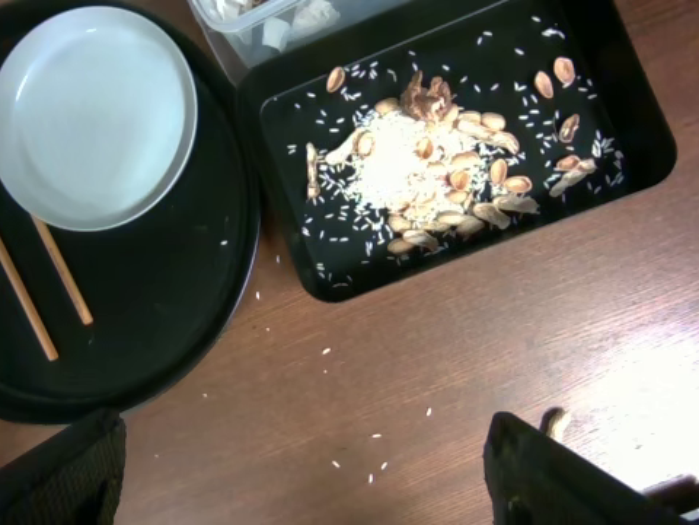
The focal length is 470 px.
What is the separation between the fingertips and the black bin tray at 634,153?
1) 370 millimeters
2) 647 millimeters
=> 1
